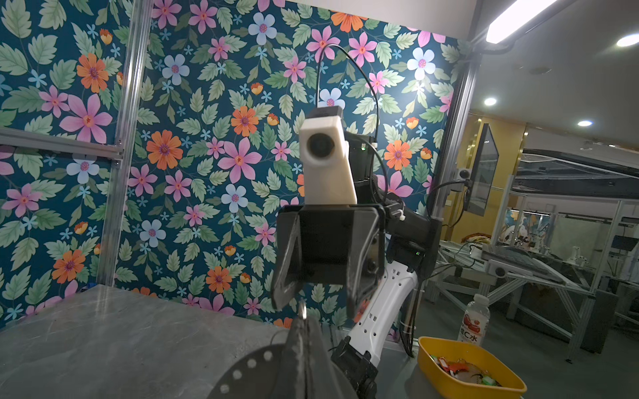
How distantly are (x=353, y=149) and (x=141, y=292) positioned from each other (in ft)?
2.853

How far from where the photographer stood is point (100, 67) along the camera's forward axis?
61.4cm

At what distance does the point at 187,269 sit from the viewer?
760 mm

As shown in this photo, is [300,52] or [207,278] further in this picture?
[207,278]

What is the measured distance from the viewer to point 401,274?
0.469 metres

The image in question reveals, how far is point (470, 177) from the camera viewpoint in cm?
54.9

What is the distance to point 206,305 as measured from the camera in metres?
0.767

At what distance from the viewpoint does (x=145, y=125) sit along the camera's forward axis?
0.729 m

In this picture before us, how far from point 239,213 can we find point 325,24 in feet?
2.043

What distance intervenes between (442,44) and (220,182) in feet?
2.642

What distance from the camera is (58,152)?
0.554 m

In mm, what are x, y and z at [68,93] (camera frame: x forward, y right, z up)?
(548, -586, 251)

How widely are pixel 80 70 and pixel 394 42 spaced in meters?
0.867

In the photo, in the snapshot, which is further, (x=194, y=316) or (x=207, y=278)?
(x=207, y=278)

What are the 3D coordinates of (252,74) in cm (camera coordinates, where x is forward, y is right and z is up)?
(70.8, -17.2, 37.8)

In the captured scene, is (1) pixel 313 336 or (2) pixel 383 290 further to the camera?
(2) pixel 383 290

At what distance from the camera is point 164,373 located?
470 mm

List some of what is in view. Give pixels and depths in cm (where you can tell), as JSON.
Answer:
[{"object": "yellow bin", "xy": [435, 359]}, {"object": "bottle", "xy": [475, 321], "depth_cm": 73.5}]
